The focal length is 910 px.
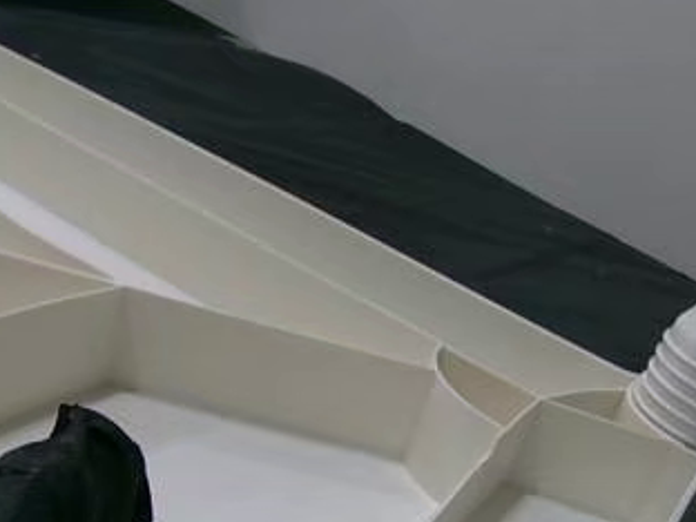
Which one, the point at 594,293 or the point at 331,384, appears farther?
the point at 594,293

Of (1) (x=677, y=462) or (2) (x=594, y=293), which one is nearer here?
(1) (x=677, y=462)

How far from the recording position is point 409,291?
356 mm

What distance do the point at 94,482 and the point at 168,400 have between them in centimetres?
20.3

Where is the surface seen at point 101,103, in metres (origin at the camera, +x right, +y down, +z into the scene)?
(-0.117, -0.073, 0.439)

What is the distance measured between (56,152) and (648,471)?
10.88 inches

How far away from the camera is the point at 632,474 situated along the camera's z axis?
295 millimetres

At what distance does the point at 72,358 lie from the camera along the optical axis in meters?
0.268

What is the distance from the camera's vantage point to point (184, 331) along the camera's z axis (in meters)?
0.281

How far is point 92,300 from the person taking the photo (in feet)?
0.879

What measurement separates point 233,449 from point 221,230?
0.352ft

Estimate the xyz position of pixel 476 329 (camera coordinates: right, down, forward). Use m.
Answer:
(0.049, 0.026, 0.344)

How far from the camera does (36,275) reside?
0.276 metres

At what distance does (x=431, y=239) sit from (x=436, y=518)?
0.330 m

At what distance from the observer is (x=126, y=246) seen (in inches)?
14.88

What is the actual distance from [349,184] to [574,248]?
0.558ft

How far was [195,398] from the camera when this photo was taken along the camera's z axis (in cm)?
28.6

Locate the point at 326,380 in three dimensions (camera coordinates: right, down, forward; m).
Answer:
(-0.007, 0.038, 0.286)

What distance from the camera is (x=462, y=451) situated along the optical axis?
280 mm

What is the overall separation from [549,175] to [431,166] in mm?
98
